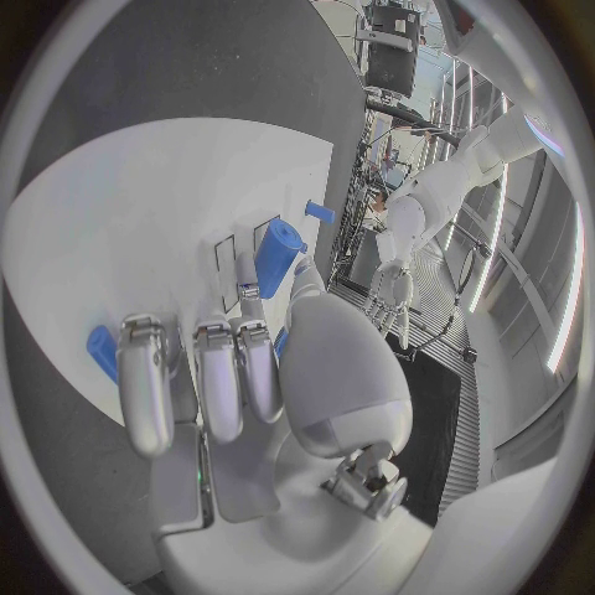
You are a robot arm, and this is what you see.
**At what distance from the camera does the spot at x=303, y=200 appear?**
21.4 cm.

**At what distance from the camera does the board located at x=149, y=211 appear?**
6.2 cm.

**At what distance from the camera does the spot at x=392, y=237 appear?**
31.6 cm.

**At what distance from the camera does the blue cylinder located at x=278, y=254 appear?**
13.5 cm.

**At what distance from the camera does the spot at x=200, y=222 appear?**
9.3 cm.

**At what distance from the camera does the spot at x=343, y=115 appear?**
24.9 cm.

